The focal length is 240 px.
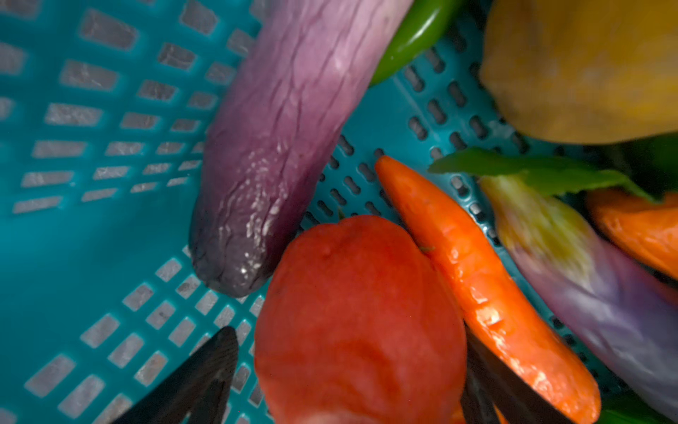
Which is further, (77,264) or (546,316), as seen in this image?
(546,316)

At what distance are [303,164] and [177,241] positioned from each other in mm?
79

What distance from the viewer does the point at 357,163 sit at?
107 mm

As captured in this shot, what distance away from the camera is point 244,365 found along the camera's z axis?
0.108 metres

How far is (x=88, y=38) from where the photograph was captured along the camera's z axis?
44 millimetres

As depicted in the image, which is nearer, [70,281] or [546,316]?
[70,281]

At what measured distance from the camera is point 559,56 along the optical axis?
0.045 m

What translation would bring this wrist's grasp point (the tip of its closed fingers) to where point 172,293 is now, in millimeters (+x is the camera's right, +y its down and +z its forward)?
(-71, -15, 7)

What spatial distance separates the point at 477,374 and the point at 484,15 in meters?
0.109

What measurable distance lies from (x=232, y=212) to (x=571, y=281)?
113mm

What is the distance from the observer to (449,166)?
0.080 metres

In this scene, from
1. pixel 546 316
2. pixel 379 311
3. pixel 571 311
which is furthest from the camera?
pixel 546 316

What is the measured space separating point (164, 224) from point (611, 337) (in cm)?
17.7

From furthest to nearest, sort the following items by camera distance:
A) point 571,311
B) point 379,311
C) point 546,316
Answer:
point 546,316, point 571,311, point 379,311

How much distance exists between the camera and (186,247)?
11.2 centimetres

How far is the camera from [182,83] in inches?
2.55

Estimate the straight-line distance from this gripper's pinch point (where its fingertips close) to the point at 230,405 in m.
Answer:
0.053

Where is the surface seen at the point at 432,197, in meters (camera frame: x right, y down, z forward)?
(0.034, -0.002, 0.089)

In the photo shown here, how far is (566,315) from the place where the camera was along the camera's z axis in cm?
8.9

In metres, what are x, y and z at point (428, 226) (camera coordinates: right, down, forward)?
(0.032, 0.008, 0.090)

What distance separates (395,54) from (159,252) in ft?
0.390

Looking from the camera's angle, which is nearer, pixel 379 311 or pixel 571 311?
pixel 379 311

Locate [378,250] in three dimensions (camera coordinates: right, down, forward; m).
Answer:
(0.011, 0.013, 0.072)

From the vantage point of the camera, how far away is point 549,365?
92 millimetres

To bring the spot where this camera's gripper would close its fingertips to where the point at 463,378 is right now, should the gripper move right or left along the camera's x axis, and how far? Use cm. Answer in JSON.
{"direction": "right", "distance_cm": 3.5}

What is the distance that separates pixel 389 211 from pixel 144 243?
106 millimetres

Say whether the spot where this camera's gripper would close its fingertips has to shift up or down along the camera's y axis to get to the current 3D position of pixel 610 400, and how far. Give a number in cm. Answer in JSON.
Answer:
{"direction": "down", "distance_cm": 4.9}
